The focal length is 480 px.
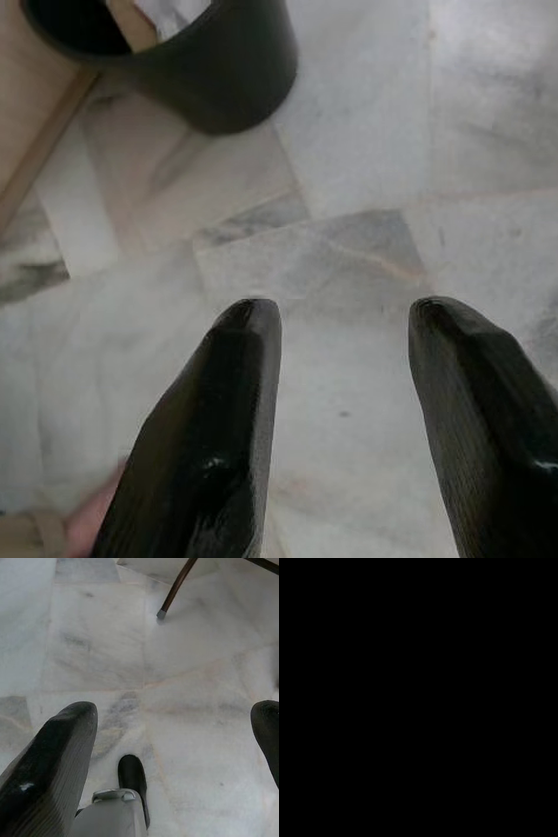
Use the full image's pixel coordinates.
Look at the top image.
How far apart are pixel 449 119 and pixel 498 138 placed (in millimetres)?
70

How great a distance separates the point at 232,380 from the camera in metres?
0.066

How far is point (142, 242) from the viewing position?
79.8cm

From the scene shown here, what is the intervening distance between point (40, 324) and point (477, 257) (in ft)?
2.367

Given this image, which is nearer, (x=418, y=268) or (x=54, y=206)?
(x=418, y=268)

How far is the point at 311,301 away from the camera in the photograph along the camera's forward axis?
69.0 centimetres

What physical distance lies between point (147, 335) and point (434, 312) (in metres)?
0.737

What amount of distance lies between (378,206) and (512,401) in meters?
0.632

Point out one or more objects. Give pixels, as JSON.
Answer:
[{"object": "bin", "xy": [199, 58]}]

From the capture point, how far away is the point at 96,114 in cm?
85.5

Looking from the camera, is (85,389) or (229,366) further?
(85,389)

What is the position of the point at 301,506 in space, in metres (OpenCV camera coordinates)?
(0.030, 0.320, 0.669)

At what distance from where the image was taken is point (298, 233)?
70.5 centimetres

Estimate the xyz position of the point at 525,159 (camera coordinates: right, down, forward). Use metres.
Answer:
(0.329, -0.160, 0.617)

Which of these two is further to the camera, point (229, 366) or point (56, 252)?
point (56, 252)

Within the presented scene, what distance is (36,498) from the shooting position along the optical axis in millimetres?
845

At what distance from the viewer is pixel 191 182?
0.778 meters

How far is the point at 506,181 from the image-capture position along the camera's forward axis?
622mm
